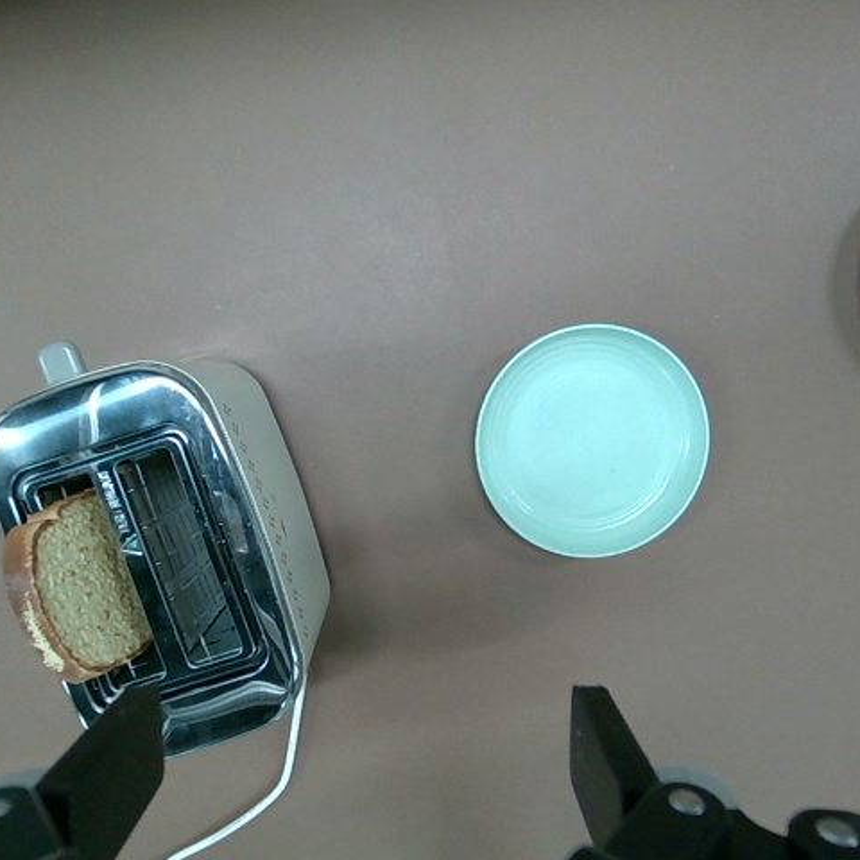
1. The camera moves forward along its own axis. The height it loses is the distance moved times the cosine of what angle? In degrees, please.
6
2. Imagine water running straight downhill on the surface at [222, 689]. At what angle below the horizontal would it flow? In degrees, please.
5
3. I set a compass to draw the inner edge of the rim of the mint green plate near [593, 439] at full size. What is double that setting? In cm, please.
19
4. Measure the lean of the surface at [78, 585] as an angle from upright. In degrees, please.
11
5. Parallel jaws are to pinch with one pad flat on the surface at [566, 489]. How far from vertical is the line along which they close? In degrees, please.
1
